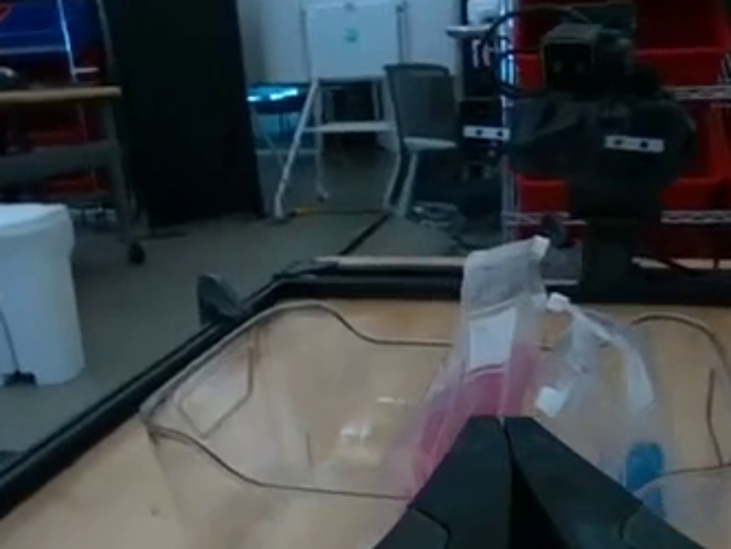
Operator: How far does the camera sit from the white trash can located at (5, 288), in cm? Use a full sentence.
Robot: The white trash can located at (5, 288) appears at a camera distance of 253.5 cm.
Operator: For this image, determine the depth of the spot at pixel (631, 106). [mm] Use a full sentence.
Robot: In this image, the depth of the spot at pixel (631, 106) is roughly 538 mm.
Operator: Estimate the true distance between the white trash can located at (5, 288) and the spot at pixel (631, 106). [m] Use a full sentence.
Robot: The distance of the white trash can located at (5, 288) from the spot at pixel (631, 106) is about 2.455 m.
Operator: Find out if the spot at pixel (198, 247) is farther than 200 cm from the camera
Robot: Yes
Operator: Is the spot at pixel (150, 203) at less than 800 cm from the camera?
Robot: Yes
